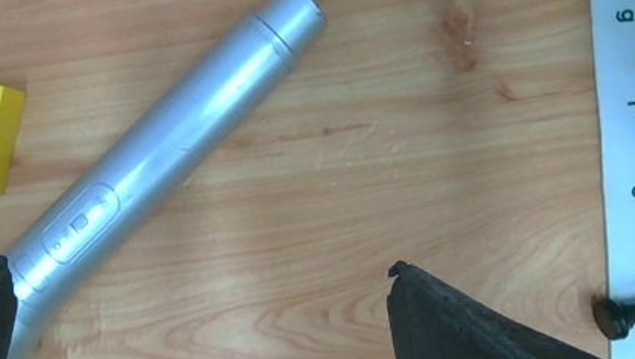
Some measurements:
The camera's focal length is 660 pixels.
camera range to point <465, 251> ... 297mm
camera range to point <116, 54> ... 291mm
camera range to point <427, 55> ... 296mm
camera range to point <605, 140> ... 297mm
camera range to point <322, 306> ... 296mm
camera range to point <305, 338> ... 296mm
